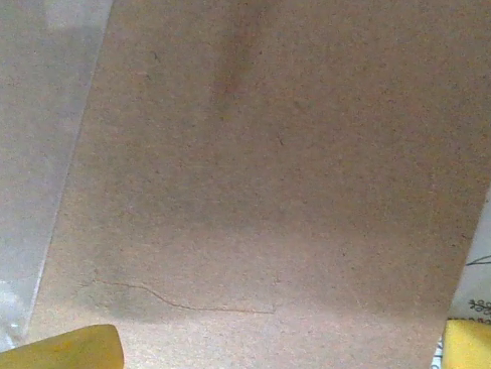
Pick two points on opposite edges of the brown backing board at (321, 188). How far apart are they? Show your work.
Real span: about 8.9 cm
Edges: (82, 123), (472, 229)
Span in pixels = sqrt((472 - 82)^2 + (229 - 123)^2) = 404 px
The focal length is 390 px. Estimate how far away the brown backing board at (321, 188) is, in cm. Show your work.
Distance = focal length * real span / span in pixels = 390 * 8.9 / 404 = 8.6 cm
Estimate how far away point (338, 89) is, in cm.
7.8
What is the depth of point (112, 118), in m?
0.087
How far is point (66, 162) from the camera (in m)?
0.092
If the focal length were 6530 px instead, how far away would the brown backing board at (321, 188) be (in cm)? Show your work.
Distance = focal length * real span / span in pixels = 6530 * 8.9 / 404 = 143.9 cm
